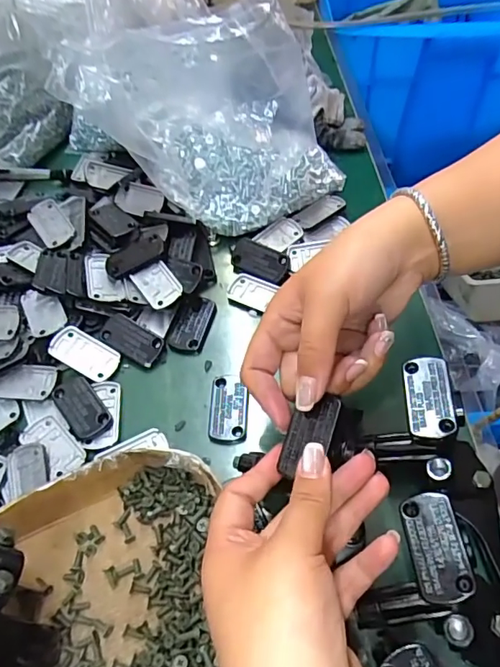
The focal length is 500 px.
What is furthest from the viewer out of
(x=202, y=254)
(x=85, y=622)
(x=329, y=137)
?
(x=329, y=137)

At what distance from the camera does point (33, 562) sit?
32.3 cm

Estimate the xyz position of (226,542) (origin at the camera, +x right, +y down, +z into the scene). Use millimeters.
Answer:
(-11, 102, 241)

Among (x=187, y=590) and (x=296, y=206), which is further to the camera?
(x=296, y=206)

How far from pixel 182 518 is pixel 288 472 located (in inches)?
3.64

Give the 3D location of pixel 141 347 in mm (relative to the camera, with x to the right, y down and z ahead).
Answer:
(-83, 11, 392)

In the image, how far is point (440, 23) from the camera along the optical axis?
60.6 cm

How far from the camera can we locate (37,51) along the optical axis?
554 mm

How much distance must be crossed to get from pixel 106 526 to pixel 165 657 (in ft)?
0.287

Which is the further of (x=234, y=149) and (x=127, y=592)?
(x=234, y=149)

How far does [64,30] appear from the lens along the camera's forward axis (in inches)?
21.13

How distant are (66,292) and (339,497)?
26.8 centimetres

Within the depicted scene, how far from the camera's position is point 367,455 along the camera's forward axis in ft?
0.888

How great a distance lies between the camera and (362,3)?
1.051m

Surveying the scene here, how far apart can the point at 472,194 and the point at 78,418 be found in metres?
0.305

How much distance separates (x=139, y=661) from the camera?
0.932 ft

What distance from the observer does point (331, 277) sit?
0.273m

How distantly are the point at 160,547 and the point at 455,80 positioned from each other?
0.696 metres

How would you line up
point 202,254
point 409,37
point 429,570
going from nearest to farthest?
point 429,570 < point 202,254 < point 409,37

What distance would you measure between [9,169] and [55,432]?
0.277 meters

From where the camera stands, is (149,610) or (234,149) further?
(234,149)

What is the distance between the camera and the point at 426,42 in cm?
62.3

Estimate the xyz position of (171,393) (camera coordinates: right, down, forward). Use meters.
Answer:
(-0.059, 0.046, 0.383)
